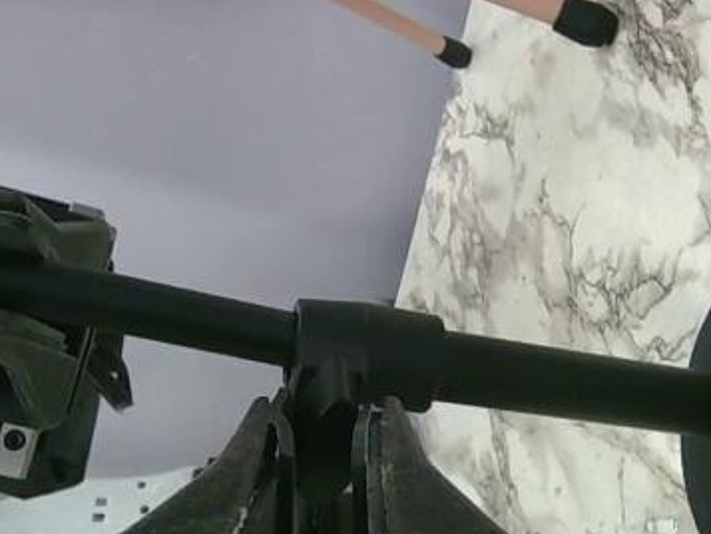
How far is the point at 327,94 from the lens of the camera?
2.278ft

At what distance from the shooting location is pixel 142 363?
31.22 inches

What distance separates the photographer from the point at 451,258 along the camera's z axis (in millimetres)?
572

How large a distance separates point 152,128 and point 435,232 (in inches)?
10.52

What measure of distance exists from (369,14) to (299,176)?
7.77 inches

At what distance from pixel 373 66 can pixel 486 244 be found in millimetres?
254

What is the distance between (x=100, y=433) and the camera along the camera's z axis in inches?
32.48

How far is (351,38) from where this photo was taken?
677mm

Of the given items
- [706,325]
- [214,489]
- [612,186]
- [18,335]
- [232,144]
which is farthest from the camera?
[232,144]

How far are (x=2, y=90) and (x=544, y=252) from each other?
494 millimetres

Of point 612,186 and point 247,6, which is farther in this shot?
point 247,6

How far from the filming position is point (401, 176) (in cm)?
73.1

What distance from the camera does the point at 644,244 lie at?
0.314 m

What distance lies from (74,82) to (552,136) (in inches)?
17.05

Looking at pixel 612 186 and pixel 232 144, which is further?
pixel 232 144

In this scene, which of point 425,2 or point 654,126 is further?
point 425,2

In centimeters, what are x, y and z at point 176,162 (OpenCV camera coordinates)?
(-16.0, -9.3, 70.8)

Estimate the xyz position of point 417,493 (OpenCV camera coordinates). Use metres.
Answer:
(0.007, 0.027, 0.093)

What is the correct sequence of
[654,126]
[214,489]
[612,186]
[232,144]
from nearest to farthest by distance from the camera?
[214,489], [654,126], [612,186], [232,144]

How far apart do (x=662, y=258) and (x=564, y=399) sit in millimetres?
151

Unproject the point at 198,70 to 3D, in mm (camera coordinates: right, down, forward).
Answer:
(-134, -166, 677)

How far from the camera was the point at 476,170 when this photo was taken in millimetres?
544

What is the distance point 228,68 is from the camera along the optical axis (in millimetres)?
679
